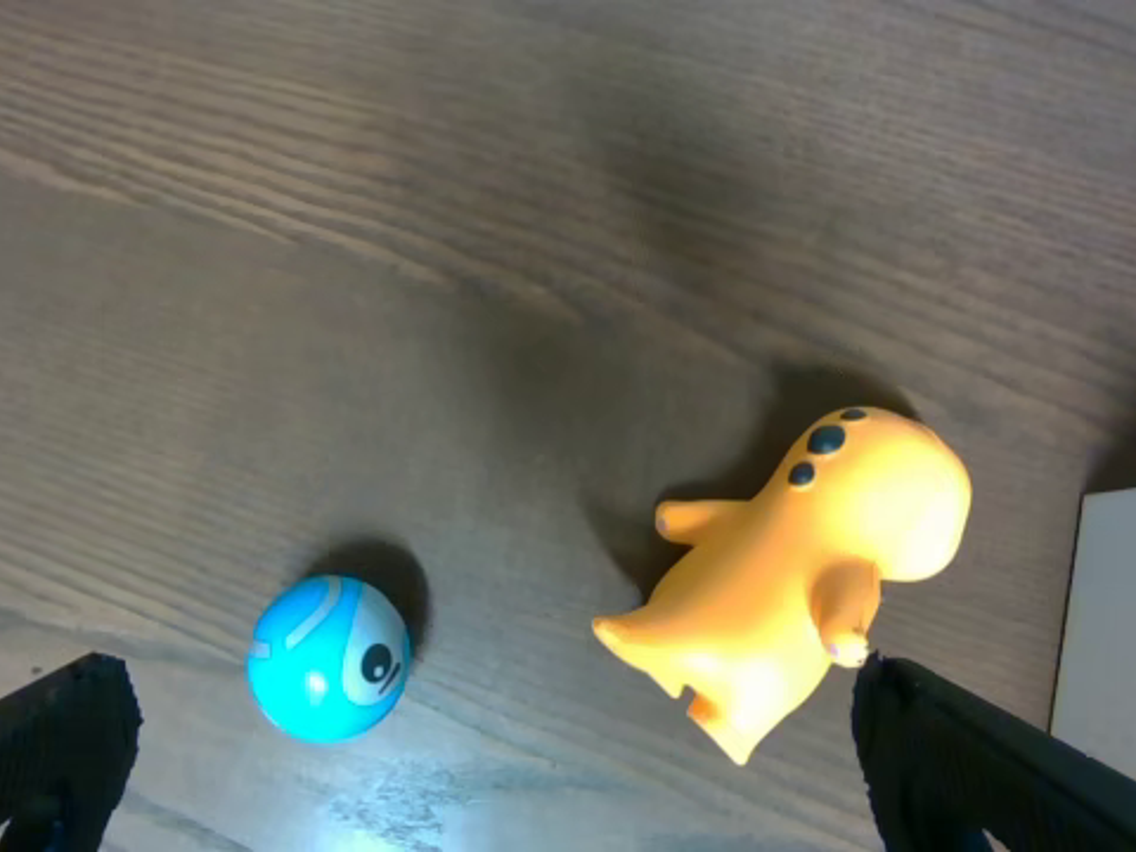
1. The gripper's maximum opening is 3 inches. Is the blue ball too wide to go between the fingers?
no
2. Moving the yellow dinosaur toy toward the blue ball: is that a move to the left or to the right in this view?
left
